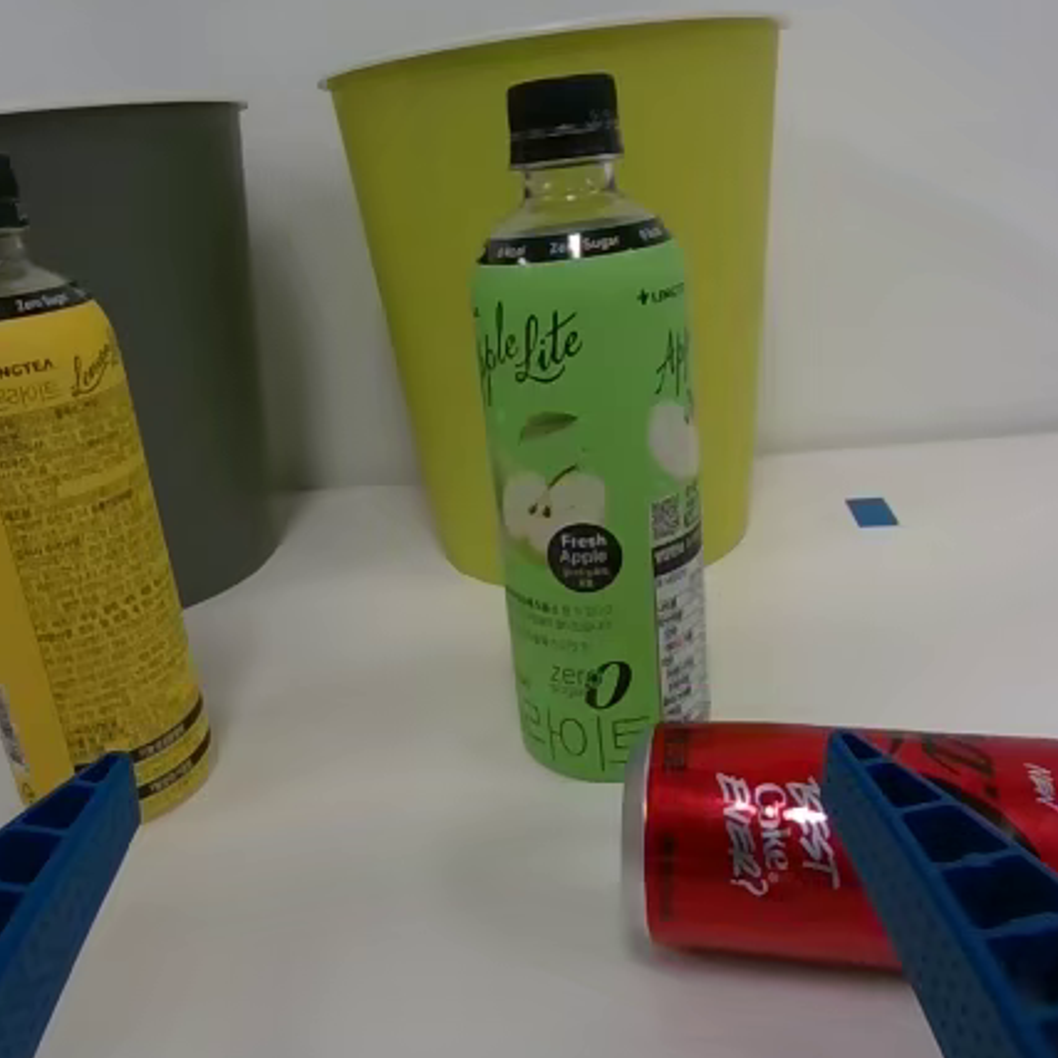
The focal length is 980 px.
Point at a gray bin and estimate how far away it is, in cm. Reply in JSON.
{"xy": [157, 219], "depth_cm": 41.8}
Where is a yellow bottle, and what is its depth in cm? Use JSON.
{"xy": [16, 417], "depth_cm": 26.5}
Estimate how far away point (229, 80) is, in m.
0.549
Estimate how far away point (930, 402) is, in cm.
57.9
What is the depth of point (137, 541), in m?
0.299
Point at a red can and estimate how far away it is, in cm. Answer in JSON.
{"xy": [707, 836], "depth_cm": 21.6}
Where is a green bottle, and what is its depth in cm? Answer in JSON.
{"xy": [583, 323], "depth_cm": 25.6}
